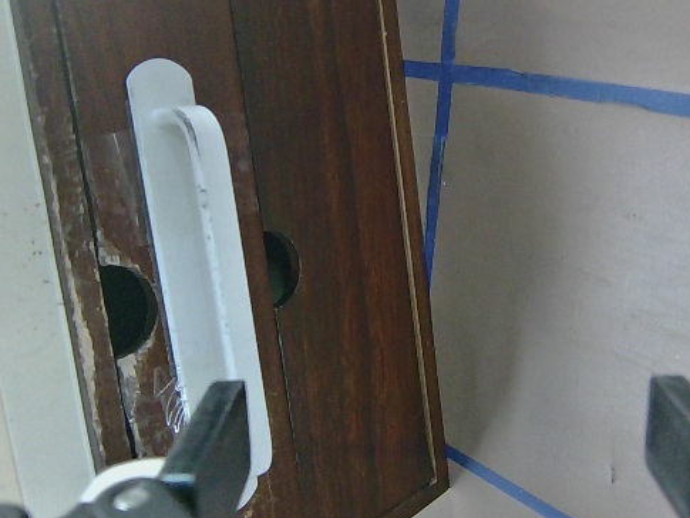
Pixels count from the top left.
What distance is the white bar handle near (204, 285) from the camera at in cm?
28.6 centimetres
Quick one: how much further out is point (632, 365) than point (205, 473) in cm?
20.4 centimetres
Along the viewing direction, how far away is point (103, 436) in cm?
27.5 centimetres
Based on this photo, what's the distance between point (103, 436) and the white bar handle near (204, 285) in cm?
7.0 centimetres
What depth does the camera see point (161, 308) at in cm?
28.9 centimetres
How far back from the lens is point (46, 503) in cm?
26.8 centimetres
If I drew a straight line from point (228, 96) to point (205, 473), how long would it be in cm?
22.4 centimetres
